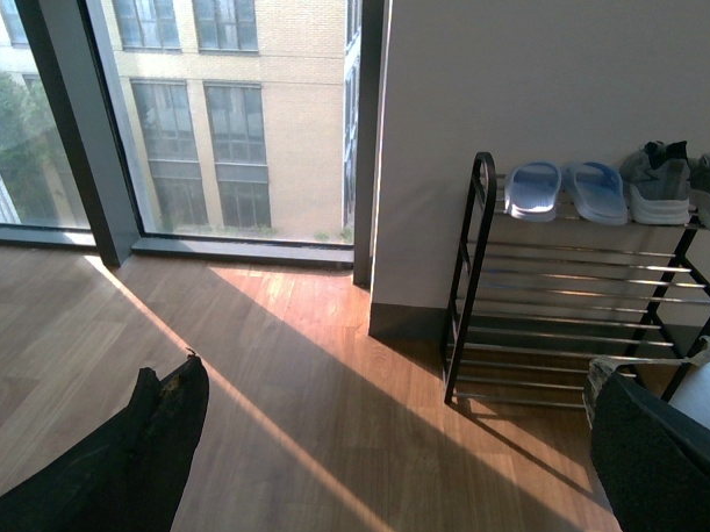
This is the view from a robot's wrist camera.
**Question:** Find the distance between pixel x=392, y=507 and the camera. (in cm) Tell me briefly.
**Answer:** Pixel x=392, y=507 appears at a camera distance of 81.6 cm.

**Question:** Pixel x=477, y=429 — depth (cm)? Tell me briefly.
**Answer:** Pixel x=477, y=429 lies at roughly 95.3 cm from the camera.

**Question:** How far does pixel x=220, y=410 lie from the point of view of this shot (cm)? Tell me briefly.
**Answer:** The range from the camera to pixel x=220, y=410 is 99.3 cm.

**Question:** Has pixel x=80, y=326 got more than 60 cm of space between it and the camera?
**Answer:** yes

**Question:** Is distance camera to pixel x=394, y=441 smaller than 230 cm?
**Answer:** yes

